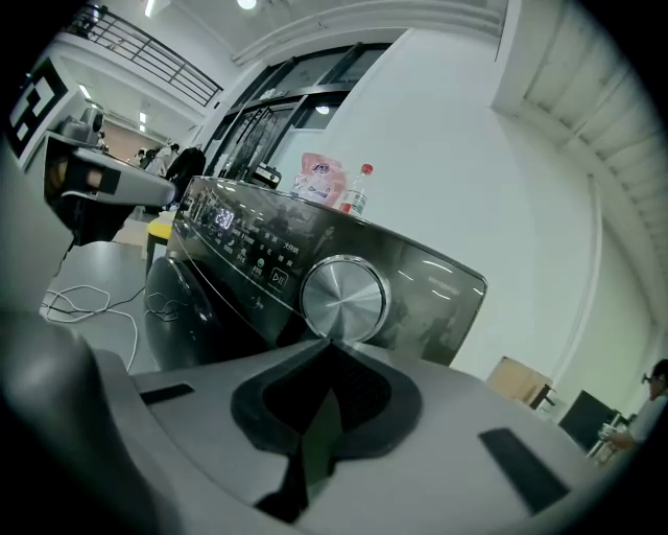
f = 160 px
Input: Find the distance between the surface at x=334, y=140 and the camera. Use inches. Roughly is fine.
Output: around 40 inches
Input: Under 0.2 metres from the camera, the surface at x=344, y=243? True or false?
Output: true
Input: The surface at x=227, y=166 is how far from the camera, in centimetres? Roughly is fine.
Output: around 193 centimetres
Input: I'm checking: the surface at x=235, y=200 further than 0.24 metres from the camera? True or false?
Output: false
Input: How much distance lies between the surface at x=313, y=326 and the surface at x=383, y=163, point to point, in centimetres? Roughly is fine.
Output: around 107 centimetres
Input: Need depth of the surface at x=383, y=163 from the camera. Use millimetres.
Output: around 876 millimetres
